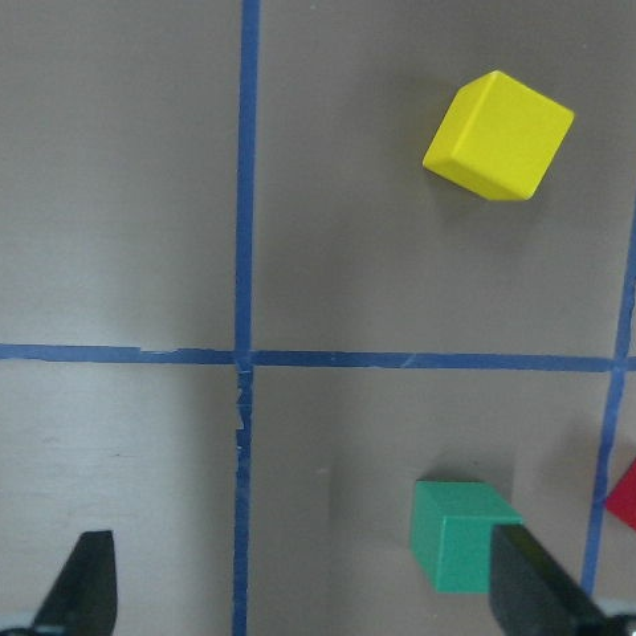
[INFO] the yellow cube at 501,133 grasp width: 63 millimeters
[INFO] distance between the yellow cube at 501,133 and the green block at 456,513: 213 millimeters
